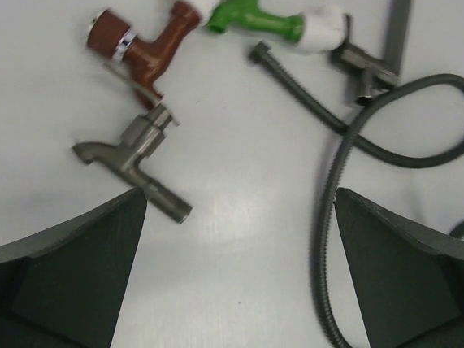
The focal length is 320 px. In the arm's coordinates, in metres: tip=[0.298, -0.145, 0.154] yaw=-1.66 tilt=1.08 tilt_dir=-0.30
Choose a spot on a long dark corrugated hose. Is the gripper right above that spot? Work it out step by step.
Long dark corrugated hose: pixel (260, 55)
Going straight down, the gripper lands at: (186, 200)
Offset right in the image ≈ 0.069 m
Offset up in the image ≈ 0.142 m
Image right, in the arm's axes = (cos(yaw), sin(yaw)) = (cos(-1.66), sin(-1.66)) = (-0.089, -0.996)
Image up, in the arm's axes = (-sin(yaw), cos(yaw)) = (0.996, -0.089)
Move = offset right · image right + offset up · image up = 0.069 · (-0.089, -0.996) + 0.142 · (0.996, -0.089) = (0.135, -0.081) m
Goal = tip + move = (0.298, -0.145) + (0.135, -0.081) = (0.433, -0.226) m
Length of the move = √(0.135² + (-0.081)²) = 0.157 m
Lined up (within 0.02 m)? 0.157 ≥ 0.02, so no
